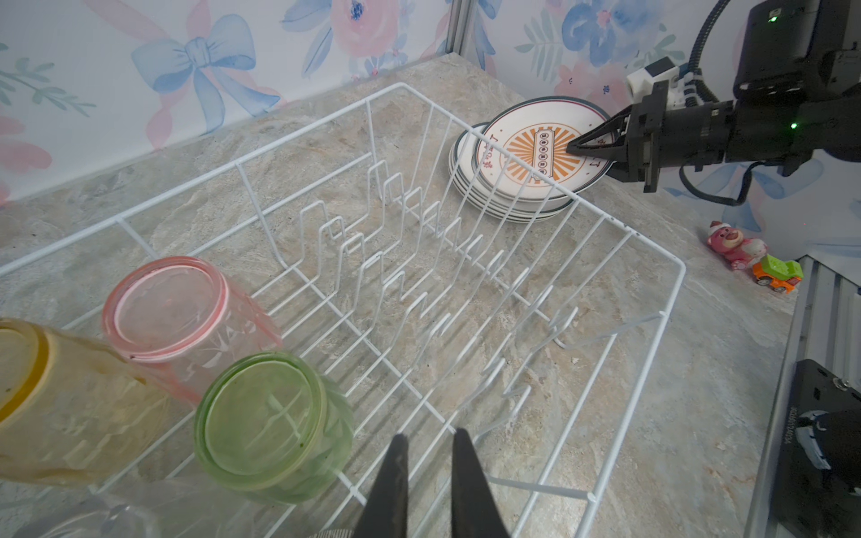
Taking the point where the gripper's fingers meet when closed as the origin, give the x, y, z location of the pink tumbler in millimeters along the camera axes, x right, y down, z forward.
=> (-139, -25, 82)
